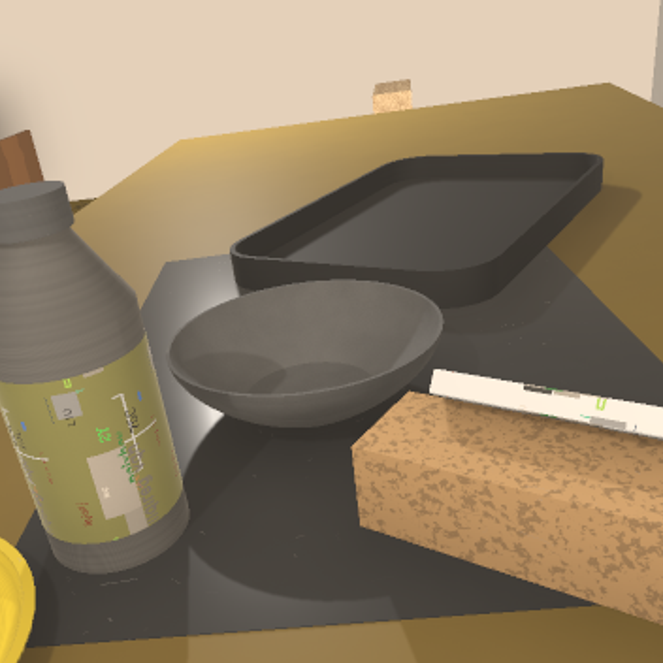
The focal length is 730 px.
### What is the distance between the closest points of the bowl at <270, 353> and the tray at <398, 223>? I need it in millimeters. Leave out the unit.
58

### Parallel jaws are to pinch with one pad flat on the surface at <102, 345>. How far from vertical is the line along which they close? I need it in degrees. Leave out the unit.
90

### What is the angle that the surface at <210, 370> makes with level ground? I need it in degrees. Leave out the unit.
42

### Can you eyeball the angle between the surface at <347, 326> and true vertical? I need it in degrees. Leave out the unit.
48

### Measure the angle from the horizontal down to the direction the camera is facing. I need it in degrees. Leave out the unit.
23

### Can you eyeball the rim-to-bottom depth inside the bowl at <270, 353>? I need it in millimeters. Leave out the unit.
36

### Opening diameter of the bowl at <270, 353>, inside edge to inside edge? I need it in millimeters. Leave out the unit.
135

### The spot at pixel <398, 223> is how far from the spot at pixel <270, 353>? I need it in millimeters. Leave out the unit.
270

